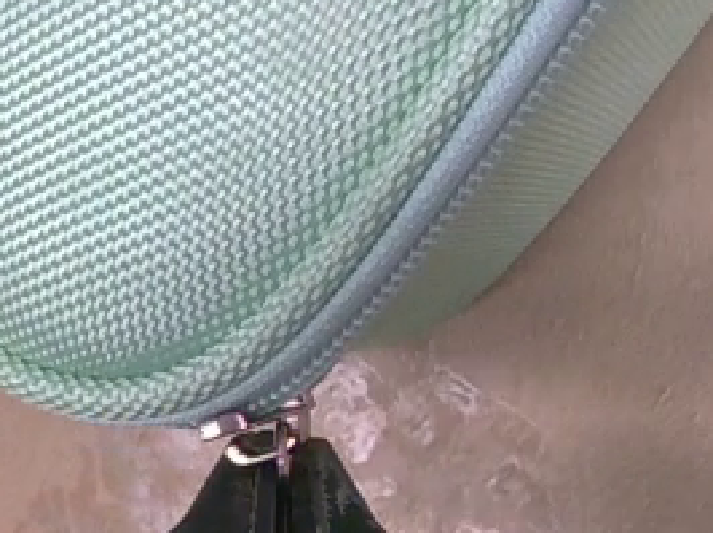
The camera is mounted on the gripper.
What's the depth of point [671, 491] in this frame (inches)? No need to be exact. 8 in.
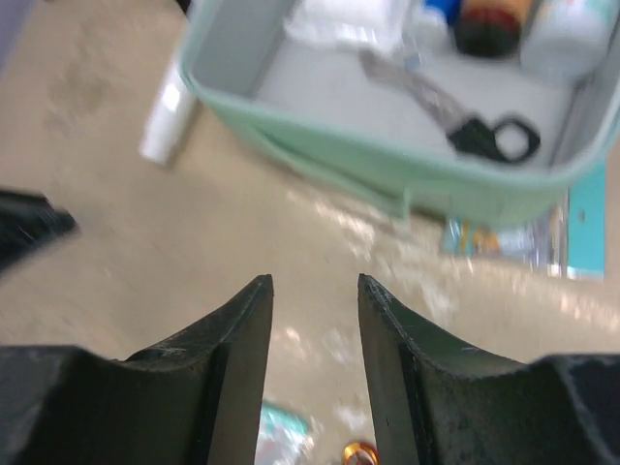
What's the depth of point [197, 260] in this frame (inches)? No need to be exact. 13 in.
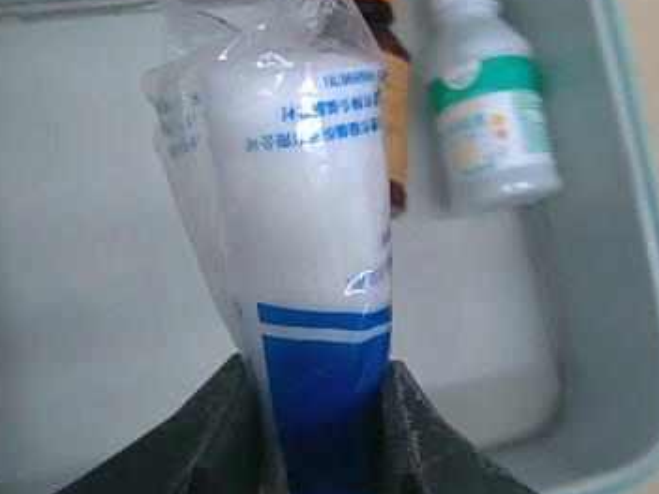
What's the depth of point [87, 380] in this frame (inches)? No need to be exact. 11 in.
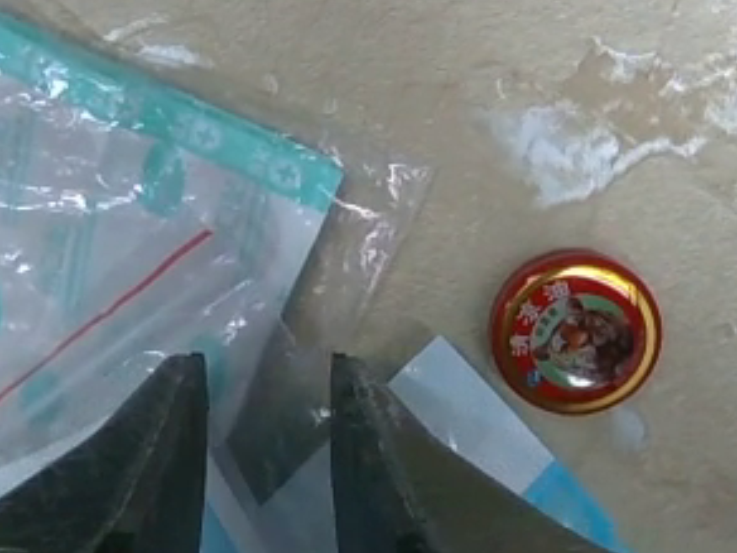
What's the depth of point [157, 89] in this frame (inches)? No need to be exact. 6 in.
